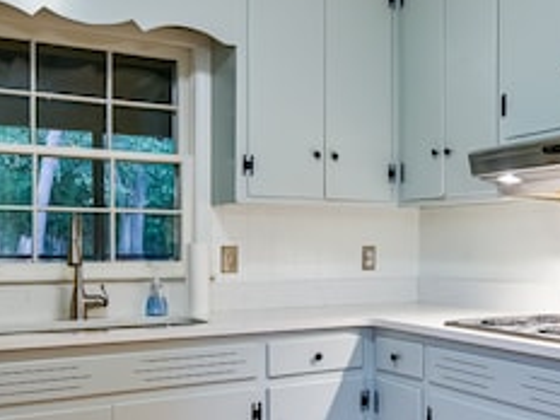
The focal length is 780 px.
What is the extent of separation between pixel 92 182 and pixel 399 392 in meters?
1.49

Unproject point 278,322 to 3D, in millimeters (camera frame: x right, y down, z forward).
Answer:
(7, 422, 2942)

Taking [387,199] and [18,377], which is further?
[387,199]

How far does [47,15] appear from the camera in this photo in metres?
3.17

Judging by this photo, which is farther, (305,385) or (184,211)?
(184,211)

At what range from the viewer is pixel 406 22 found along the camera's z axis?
3432 millimetres

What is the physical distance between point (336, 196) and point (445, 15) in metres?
0.87

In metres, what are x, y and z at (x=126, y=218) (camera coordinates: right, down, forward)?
(-0.60, 0.04, 3.37)

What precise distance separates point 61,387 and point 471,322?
136 centimetres

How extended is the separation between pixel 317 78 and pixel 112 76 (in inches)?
32.4

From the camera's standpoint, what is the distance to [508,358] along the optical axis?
226 centimetres

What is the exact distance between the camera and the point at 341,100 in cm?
338

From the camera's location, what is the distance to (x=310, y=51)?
131 inches

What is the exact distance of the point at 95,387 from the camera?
267 centimetres

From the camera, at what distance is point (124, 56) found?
3.42 meters

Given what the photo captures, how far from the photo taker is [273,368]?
2885 millimetres

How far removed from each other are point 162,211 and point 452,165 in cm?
123

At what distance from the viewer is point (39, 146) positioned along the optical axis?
128 inches

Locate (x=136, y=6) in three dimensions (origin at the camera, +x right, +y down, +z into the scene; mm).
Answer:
(-496, -739, 3070)

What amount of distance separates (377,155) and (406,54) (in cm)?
46

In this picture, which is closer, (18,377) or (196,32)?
(18,377)
